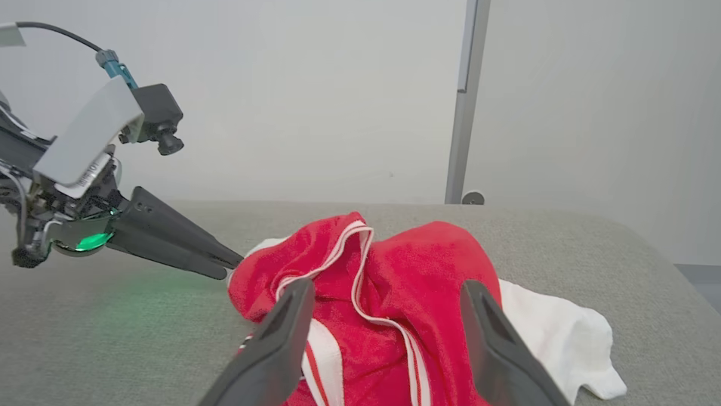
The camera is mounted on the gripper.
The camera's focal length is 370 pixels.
The distance from the camera to the spot at (247, 30) exceeds that to the spot at (188, 268) by 28.2 cm.
Seen from the camera, the spot at (417, 6) lies at a depth of 54.6 cm.
The image puts the spot at (713, 74) at a depth of 57.6 cm.
Between the spot at (189, 5) and the spot at (272, 172), the distance is 27.4 cm.
In camera coordinates, the spot at (140, 39) has a depth of 57.7 cm.
Between the spot at (189, 5) and the spot at (272, 172), the greater distance from the camera belongs to the spot at (272, 172).
